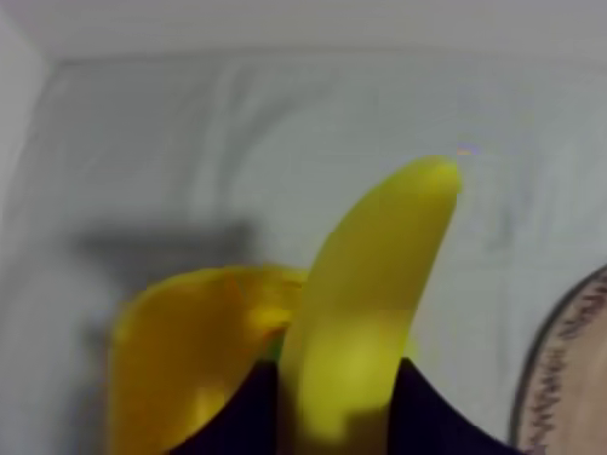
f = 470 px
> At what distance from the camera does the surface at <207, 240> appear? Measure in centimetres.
The surface at <207, 240> sits about 42.1cm away.
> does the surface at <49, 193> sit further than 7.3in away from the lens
Yes
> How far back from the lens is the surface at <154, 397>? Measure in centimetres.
Depth: 30.9cm.
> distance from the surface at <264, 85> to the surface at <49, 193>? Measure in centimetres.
Straight line: 25.3cm.
